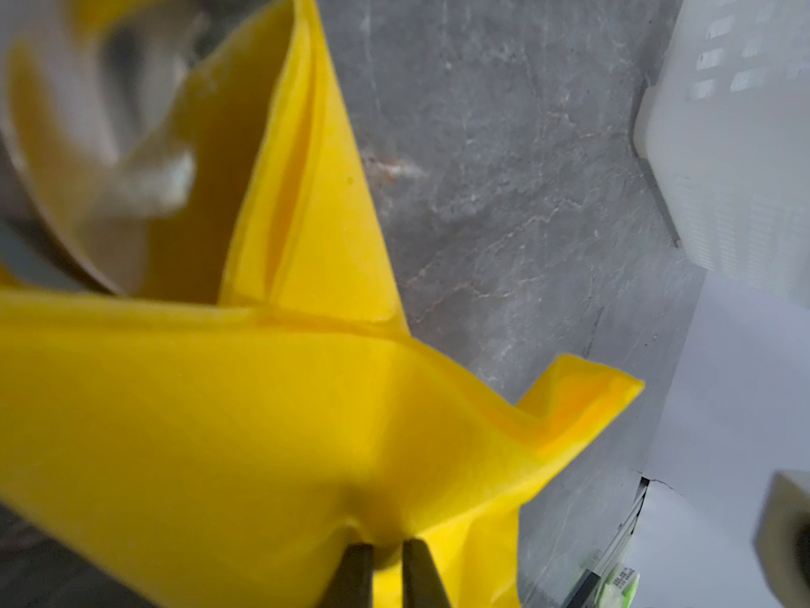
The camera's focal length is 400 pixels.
Query: Needed: the hand-frame displacement taking the fingertips to the white basket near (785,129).
Result: Right 13.7cm, then up 8.7cm, then forward 8.4cm.
